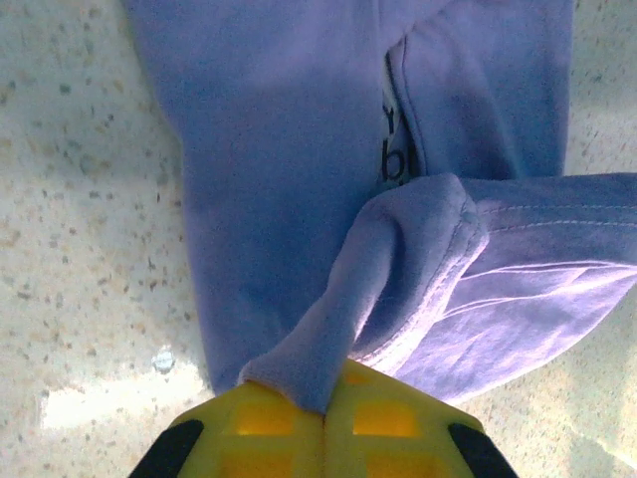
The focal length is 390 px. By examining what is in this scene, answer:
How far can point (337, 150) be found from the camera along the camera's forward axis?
15.4cm

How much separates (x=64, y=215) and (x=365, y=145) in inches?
4.42

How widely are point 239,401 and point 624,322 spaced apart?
1.220 ft

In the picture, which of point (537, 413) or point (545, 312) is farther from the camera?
point (537, 413)

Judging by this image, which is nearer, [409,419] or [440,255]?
[409,419]

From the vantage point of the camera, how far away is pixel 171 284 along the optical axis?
147 millimetres

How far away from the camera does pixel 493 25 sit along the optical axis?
18.1 cm

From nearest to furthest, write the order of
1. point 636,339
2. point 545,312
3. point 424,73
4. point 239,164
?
point 239,164 < point 424,73 < point 545,312 < point 636,339

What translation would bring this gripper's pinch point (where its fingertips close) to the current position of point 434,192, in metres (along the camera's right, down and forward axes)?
(0.035, -0.048, 0.027)

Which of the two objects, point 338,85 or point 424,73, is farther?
point 424,73

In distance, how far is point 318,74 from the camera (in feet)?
0.472

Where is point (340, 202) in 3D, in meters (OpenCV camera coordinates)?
(0.009, -0.015, 0.159)

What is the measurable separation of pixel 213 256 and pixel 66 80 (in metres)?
0.073

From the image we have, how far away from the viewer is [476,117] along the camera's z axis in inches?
7.28

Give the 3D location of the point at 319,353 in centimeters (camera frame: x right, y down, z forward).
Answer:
(0.0, 2.4, 8.1)

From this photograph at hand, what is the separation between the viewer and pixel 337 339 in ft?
0.279

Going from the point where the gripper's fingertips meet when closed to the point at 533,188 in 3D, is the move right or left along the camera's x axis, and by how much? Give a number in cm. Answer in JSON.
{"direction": "right", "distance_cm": 8.7}

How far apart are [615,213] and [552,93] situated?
0.086m

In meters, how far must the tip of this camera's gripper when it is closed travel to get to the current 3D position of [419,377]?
0.117

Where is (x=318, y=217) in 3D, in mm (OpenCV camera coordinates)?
(0, -8, 157)

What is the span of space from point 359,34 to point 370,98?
24mm

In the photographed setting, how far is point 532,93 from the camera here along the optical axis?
0.203 m

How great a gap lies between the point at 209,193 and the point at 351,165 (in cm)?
5.7

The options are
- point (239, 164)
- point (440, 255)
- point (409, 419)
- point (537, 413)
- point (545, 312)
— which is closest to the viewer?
point (409, 419)

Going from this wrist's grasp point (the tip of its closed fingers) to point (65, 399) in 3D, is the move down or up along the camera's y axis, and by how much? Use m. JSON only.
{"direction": "down", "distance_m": 0.025}

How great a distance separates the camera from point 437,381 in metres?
0.198

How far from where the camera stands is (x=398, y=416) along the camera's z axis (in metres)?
0.069
